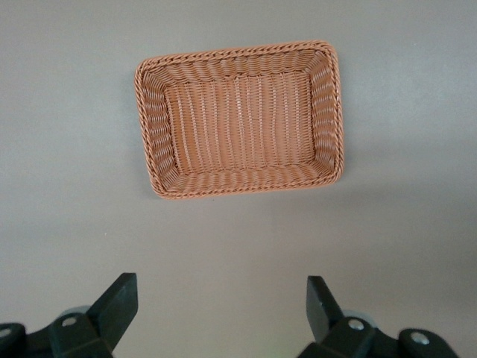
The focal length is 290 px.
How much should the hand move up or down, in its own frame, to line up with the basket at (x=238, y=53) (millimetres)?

Move 249 mm up.

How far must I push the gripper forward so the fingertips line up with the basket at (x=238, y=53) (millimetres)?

It's 339 mm.

